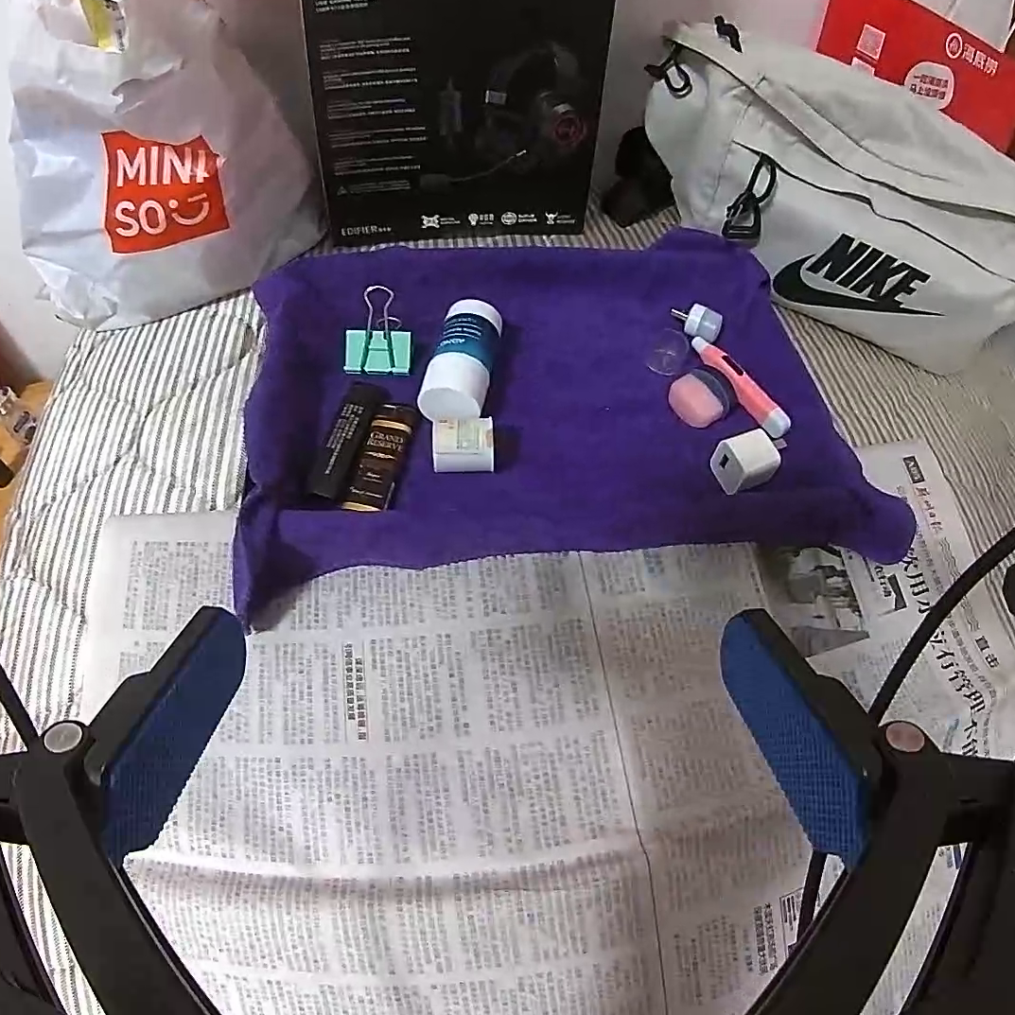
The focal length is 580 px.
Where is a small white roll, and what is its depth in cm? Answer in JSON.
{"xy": [463, 446], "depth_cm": 29.8}
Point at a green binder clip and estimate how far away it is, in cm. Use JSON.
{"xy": [377, 350], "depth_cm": 35.6}
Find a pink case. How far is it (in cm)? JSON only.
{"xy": [697, 397], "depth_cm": 33.2}
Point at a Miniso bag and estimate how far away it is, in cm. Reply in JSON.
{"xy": [144, 170], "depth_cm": 28.9}
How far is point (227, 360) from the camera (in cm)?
37.7
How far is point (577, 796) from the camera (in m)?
0.222
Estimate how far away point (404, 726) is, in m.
0.242
